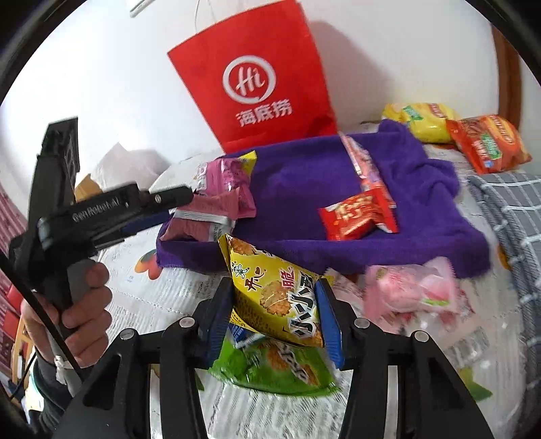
| farther item, the point at x=159, y=255 vs the green bag @ x=277, y=365 | point at x=159, y=255 |
| farther item, the purple towel @ x=304, y=189 vs the red pack @ x=358, y=214 | purple towel |
| farther item, the pale pink pack @ x=413, y=290 vs the red paper bag @ x=257, y=78 | red paper bag |
| farther item, the point at x=186, y=286 vs the point at x=272, y=327 | point at x=186, y=286 |
| farther item, the yellow snack bag @ x=274, y=290 vs the point at x=171, y=258 | point at x=171, y=258 |
| farther item, the point at x=204, y=391 vs the point at x=190, y=119 | point at x=190, y=119 |
| lens-to-point at x=136, y=279 distance (cm) | 26.3 |
